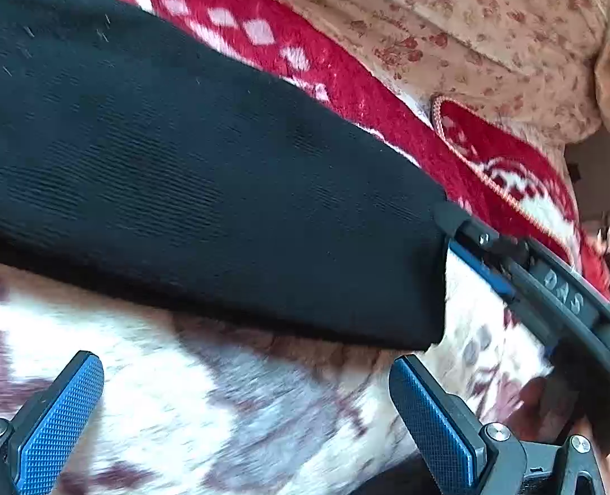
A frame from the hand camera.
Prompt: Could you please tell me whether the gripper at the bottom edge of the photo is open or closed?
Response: It is open.

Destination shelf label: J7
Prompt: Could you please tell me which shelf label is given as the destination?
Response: J7

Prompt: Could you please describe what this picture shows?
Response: A piece of black fabric lies over patterned red, white and grey cloth, with a second gripper marked "DAS" at its right end and a pair of blue-padded gripper jaws along the bottom edge.

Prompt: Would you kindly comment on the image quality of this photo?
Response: The photo is reasonably well lit but somewhat soft, with blur in parts of the patterned fabric.

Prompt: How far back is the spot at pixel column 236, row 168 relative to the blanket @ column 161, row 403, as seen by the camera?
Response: 2.1 cm

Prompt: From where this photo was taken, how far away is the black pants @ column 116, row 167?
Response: 10.5 cm

